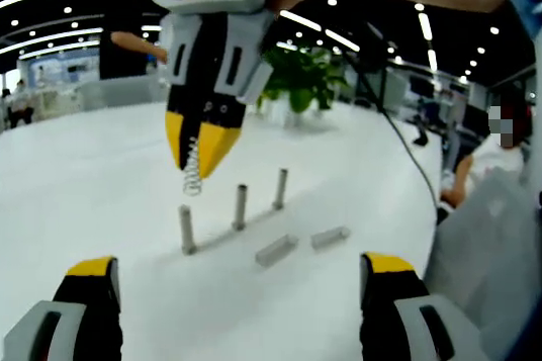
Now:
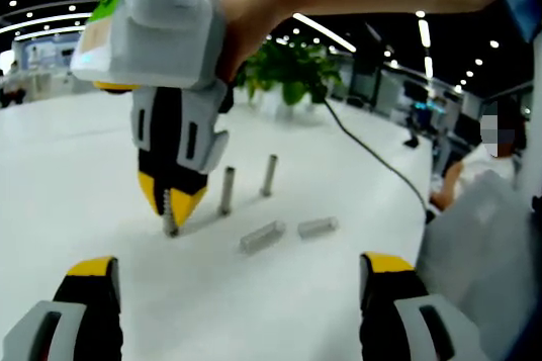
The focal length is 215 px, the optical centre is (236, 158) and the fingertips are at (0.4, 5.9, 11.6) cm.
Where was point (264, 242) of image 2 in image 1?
[277, 255]
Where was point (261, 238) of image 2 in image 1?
[274, 251]
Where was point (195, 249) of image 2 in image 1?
[210, 265]
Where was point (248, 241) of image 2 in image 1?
[262, 254]
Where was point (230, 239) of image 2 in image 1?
[244, 253]
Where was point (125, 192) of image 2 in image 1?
[140, 212]
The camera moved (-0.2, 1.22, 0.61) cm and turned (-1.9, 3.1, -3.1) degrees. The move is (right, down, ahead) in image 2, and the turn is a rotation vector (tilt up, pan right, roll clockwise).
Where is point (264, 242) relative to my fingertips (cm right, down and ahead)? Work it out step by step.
Match in image 1: (277, 255)
Lens distortion: small
Corrected for the turn = (277, 255) rotated by (1.9, -3.1, 3.1) degrees = (260, 248)
Parallax in y = 248 - 242 = 6 px, too small to triangulate
Depth: about 21.0 cm
Right of the camera: about 2.9 cm
Down from the camera: about 8.6 cm
Offset = (right, down, depth) - fingertips = (2.9, 8.6, 21.0) - (0.4, 5.9, 11.6) = (2.5, 2.7, 9.4) cm
Between the fingers? no
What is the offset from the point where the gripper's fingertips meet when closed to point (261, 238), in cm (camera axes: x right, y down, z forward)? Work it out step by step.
Match in image 1: (274, 251)
Lens distortion: small
Corrected for the turn = (274, 251) rotated by (1.9, -3.1, 3.1) degrees = (257, 244)
Parallax in y = 244 - 238 = 6 px, too small to triangulate
Depth: about 20.9 cm
Right of the camera: about 2.6 cm
Down from the camera: about 8.1 cm
Offset = (right, down, depth) - fingertips = (2.6, 8.1, 20.9) - (0.4, 5.9, 11.6) = (2.2, 2.2, 9.3) cm
Between the fingers? no
